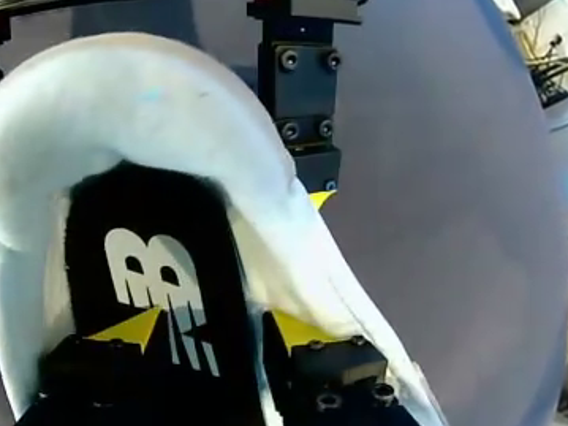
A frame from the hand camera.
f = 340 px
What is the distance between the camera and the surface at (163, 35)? Its depth is about 6 in.
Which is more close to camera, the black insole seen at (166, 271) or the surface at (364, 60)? The black insole seen at (166, 271), it seems.
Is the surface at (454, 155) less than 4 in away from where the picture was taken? No.
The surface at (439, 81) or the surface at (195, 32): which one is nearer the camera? The surface at (195, 32) is closer.
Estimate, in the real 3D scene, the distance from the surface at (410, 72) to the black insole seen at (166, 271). ~8 in
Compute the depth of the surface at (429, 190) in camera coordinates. The depth is 8 in.
